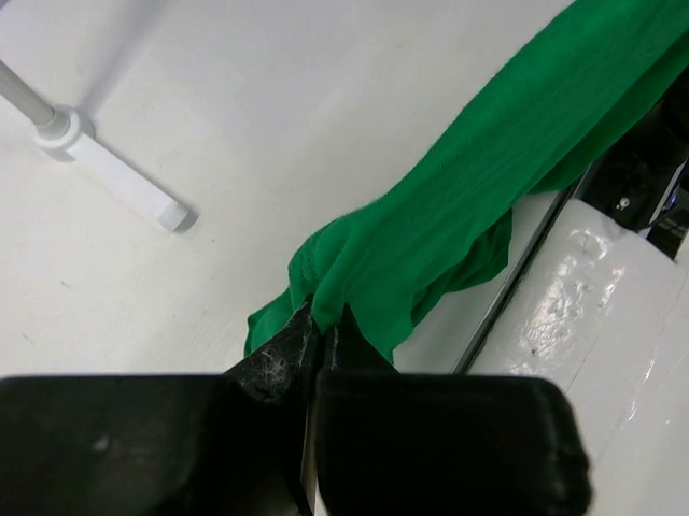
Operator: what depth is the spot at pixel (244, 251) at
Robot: The camera is 44.9 centimeters from the spot at pixel (244, 251).
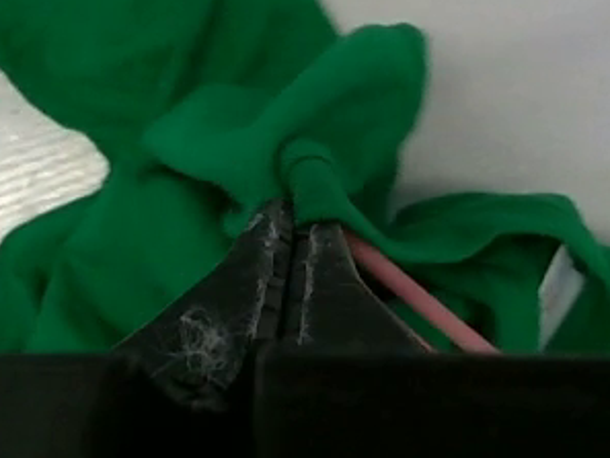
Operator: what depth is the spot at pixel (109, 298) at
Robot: The camera is 29.4 centimeters from the spot at pixel (109, 298).
